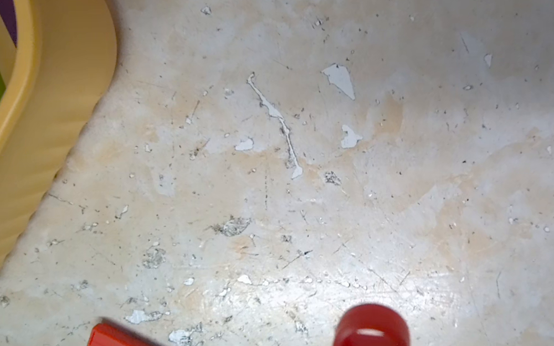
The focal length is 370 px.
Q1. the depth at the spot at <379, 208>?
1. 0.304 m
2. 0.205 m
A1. 2

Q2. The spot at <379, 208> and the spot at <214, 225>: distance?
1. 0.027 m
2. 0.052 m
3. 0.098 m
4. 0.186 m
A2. 3

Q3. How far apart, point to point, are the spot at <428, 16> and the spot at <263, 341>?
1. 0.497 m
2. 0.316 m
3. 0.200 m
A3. 3

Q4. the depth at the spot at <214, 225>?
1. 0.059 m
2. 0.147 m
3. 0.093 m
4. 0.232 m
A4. 4

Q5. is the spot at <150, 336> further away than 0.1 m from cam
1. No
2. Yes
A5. 2

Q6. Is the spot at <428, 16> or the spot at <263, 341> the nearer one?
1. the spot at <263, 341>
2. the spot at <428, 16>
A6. 2

